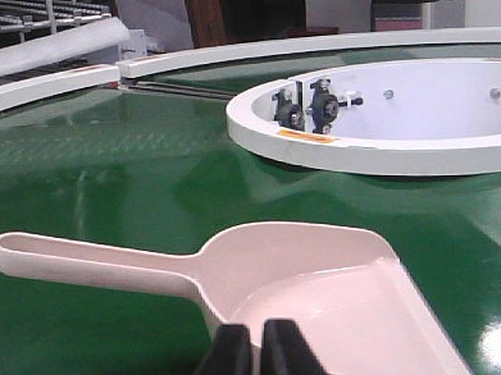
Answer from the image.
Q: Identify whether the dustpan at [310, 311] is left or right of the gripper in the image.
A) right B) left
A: A
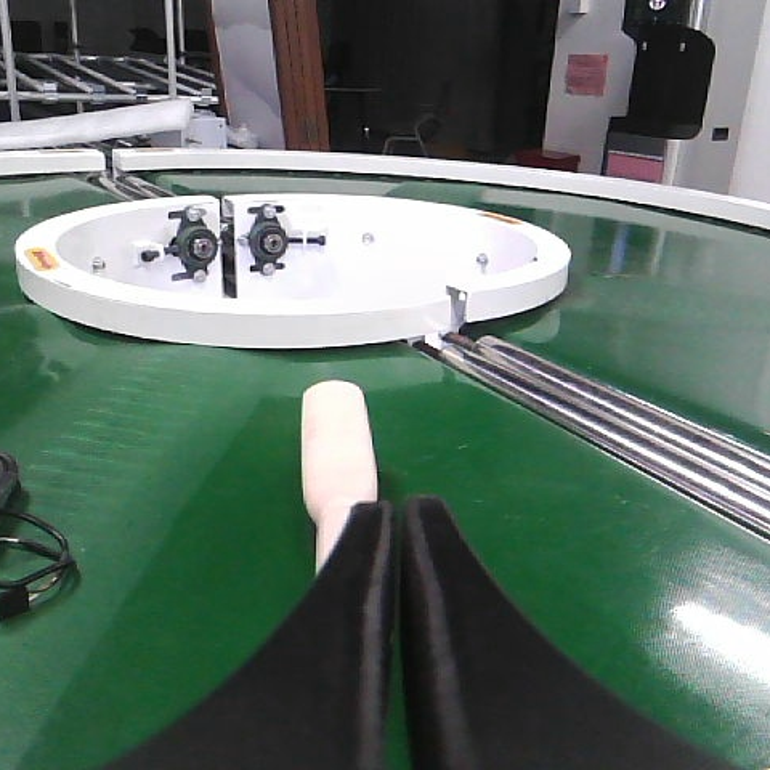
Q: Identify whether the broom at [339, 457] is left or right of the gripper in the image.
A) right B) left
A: B
